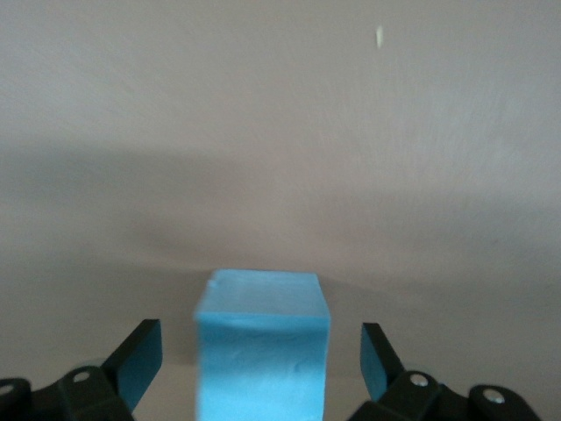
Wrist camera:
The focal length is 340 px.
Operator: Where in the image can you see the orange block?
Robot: no orange block in this image
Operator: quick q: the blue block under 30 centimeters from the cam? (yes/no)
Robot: yes
